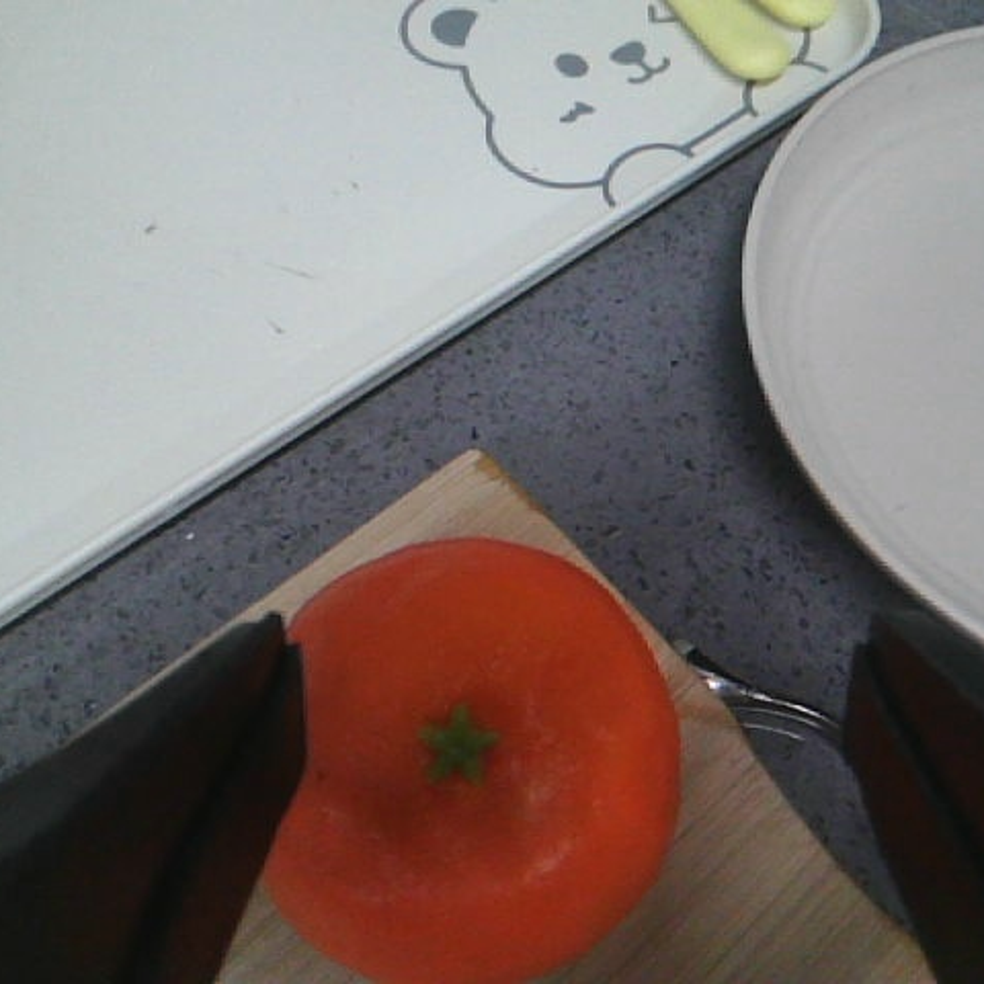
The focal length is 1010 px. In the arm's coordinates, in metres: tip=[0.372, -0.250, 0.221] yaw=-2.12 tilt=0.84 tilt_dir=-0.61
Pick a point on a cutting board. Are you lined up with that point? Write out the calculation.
Cutting board: pixel (751, 903)
Spot straight below the gripper: (553, 781)
Offset right in the picture ≈ 0.040 m
Offset up in the picture ≈ -0.012 m
Picture right, in the arm's axes = (cos(yaw), sin(yaw)) = (cos(-2.12), sin(-2.12)) = (-0.522, -0.853)
Picture up, in the arm's axes = (-sin(yaw), cos(yaw)) = (0.853, -0.522)
Move = offset right · picture right + offset up · picture up = 0.040 · (-0.522, -0.853) + (-0.012) · (0.853, -0.522) = (-0.031, -0.028) m
Goal = tip + move = (0.372, -0.250) + (-0.031, -0.028) = (0.341, -0.278) m
Length of the move = √((-0.031)² + (-0.028)²) = 0.042 m
Lined up (within 0.02 m)? 0.042 ≥ 0.02, so no
